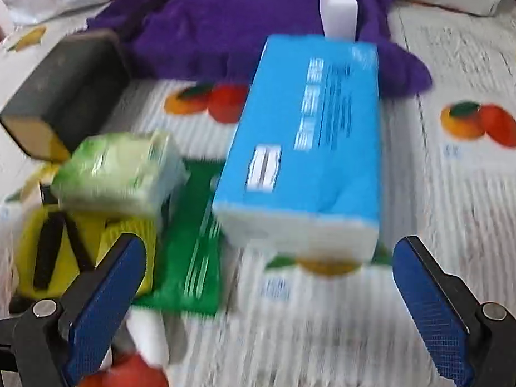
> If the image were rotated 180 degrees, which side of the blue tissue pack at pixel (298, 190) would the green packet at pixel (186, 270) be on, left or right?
Right.
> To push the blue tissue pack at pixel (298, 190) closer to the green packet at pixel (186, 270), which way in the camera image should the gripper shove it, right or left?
Left.
